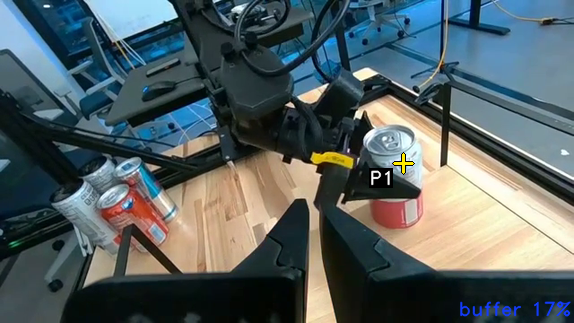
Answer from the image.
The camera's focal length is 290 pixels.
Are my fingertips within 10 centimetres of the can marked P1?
No.
